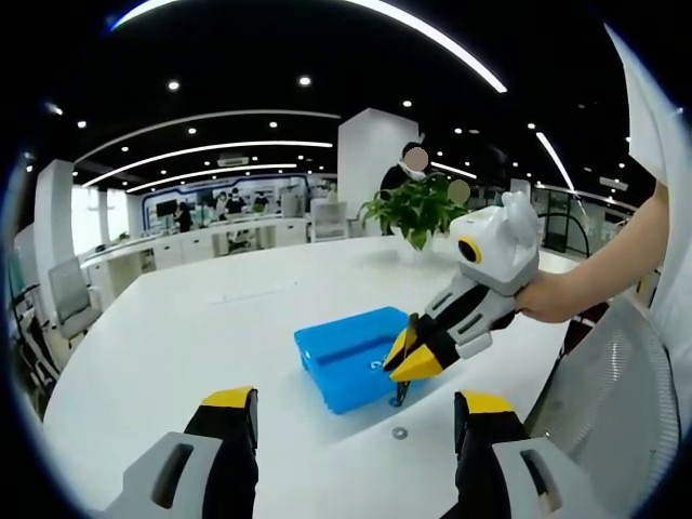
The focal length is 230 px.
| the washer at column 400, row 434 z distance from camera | 20 cm. |
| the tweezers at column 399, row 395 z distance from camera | 22 cm. |
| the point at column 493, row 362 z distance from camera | 29 cm. |
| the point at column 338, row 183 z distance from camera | 374 cm. |
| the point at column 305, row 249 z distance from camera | 106 cm. |
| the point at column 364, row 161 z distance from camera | 299 cm. |
